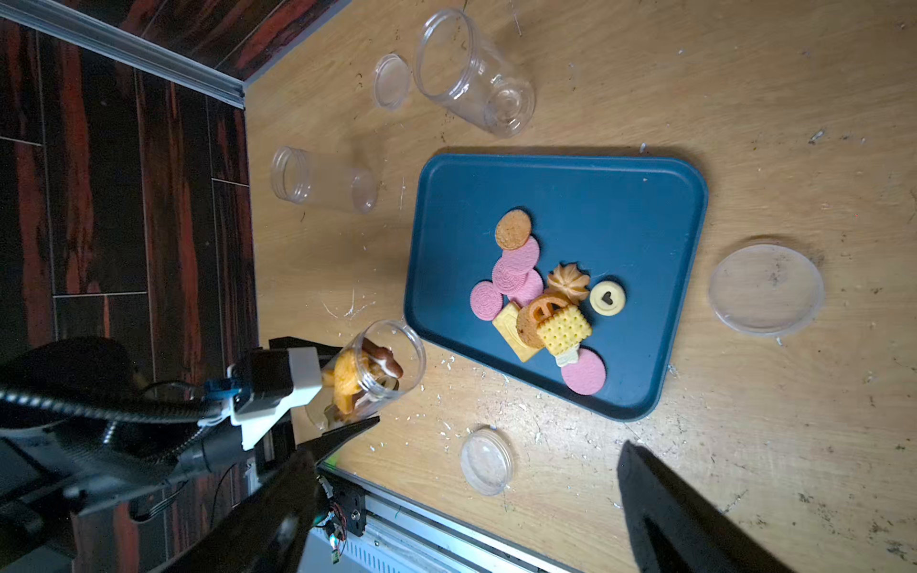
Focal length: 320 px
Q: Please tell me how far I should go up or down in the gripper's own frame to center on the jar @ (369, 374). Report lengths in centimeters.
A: Down by 9.0 cm
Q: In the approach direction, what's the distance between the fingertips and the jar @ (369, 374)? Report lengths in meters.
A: 0.140 m
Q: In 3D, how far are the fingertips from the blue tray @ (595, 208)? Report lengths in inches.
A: 10.7 in
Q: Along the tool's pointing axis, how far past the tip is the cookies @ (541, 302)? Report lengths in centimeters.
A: 21.3 cm
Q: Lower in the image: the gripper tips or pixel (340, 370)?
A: The gripper tips
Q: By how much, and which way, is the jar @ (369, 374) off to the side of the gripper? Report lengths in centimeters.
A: Left by 7.9 cm
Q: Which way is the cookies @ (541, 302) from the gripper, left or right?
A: Right
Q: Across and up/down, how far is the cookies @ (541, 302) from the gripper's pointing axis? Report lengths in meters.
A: Right by 0.074 m / down by 0.068 m
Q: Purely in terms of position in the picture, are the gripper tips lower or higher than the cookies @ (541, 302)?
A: Lower
